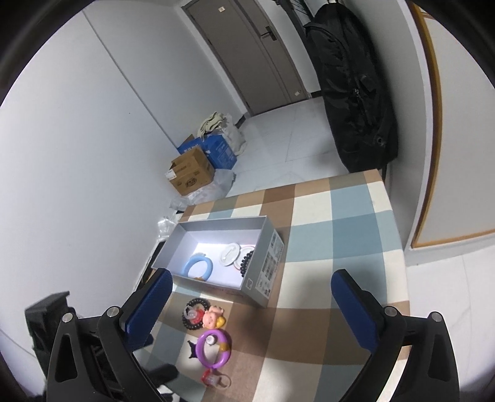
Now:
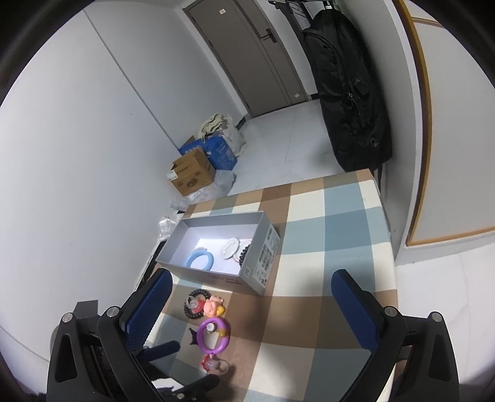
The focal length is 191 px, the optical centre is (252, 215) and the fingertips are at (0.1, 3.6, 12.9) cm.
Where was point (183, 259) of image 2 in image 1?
[181, 264]
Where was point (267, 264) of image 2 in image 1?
[271, 273]
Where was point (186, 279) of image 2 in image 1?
[184, 286]
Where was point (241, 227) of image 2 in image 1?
[242, 232]
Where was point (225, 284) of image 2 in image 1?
[225, 295]
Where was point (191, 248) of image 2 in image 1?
[188, 253]
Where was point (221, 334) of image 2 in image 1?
[221, 348]
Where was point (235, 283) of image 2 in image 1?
[236, 295]
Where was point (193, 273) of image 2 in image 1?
[191, 281]
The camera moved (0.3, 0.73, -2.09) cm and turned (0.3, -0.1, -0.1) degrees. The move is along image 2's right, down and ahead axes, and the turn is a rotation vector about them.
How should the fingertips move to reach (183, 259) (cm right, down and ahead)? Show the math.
In image 1: (181, 264)
Lens distortion: small
With the camera's turn undone = (181, 264) rotated by (-0.3, 0.1, 0.1) degrees = (181, 265)
Parallax in y = 265 − 259 = 6 px, too small to triangulate
Depth ≈ 32.7 cm
Right of the camera ≈ -12.6 cm
Down from the camera ≈ 8.1 cm
Offset = (right, down, depth) − fingertips = (-12.6, 8.1, 32.7) − (0.1, 3.6, 12.9) = (-12.7, 4.5, 19.8) cm
Between the fingers? no
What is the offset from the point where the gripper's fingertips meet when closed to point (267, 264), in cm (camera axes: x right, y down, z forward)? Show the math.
In image 1: (271, 273)
Lens distortion: too large to triangulate
Depth ≈ 23.8 cm
Right of the camera ≈ 1.9 cm
Down from the camera ≈ 6.3 cm
Offset = (right, down, depth) − fingertips = (1.9, 6.3, 23.8) − (0.1, 3.6, 12.9) = (1.8, 2.7, 10.9) cm
Between the fingers? no
